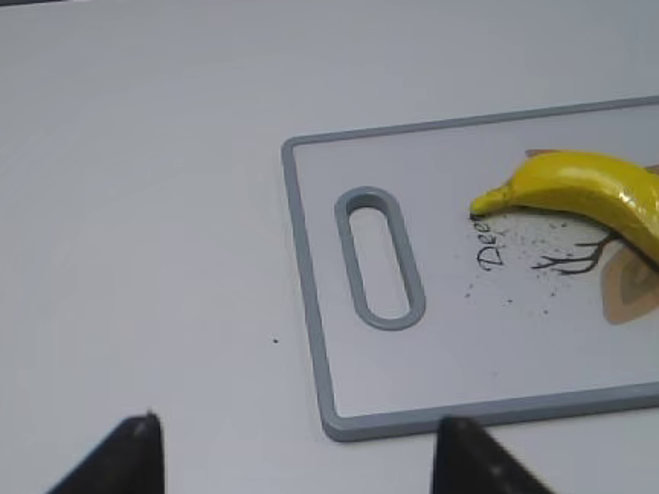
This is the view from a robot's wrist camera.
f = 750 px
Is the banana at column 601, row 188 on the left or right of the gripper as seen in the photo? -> right
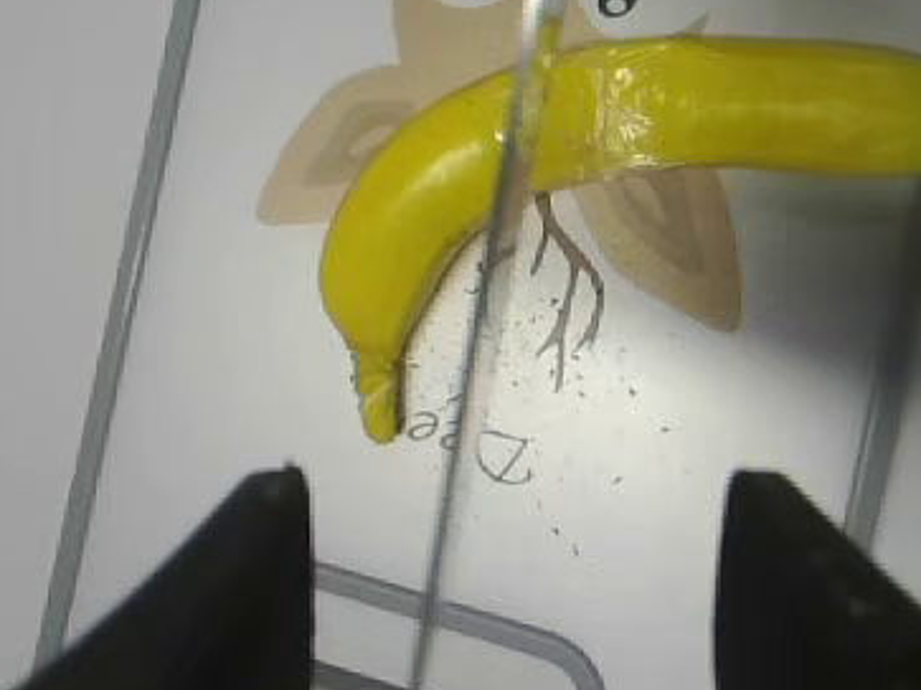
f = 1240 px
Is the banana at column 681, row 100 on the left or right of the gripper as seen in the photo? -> right
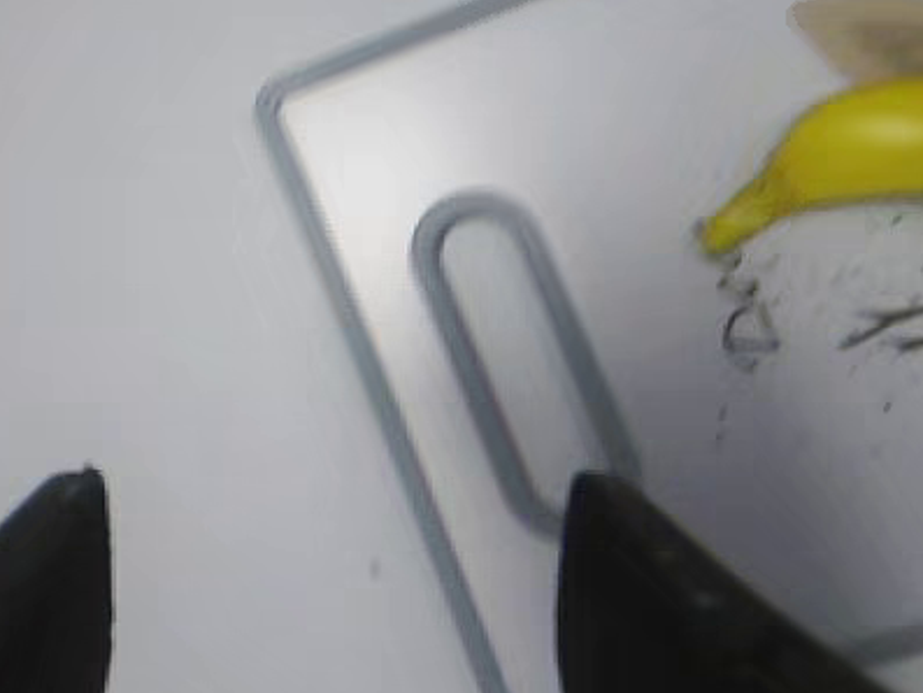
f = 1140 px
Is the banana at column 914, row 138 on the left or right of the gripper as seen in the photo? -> right
